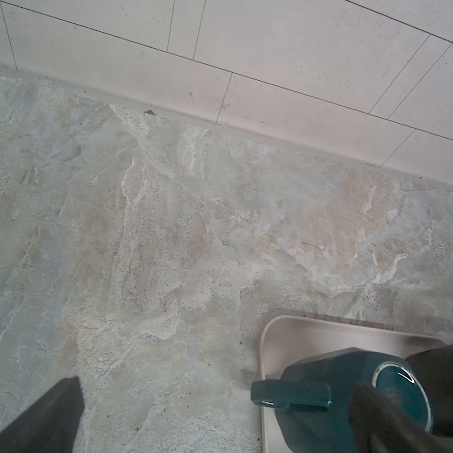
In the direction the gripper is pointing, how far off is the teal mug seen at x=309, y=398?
8.7cm
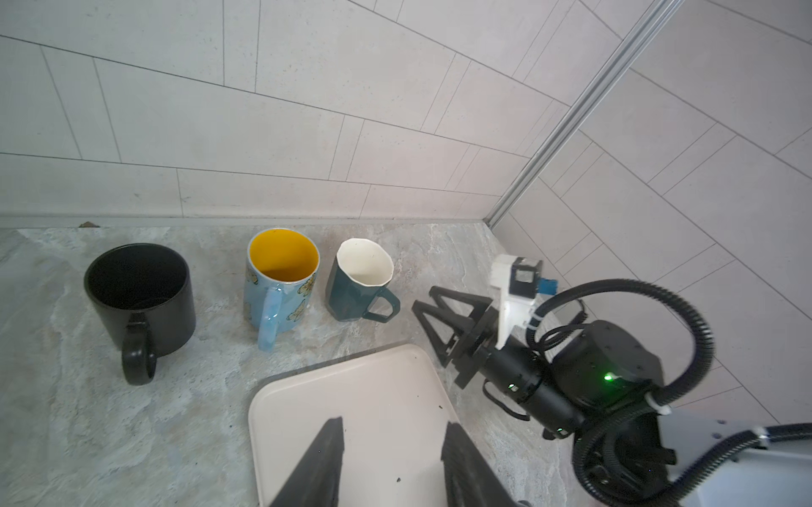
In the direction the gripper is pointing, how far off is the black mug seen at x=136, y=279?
22.4cm
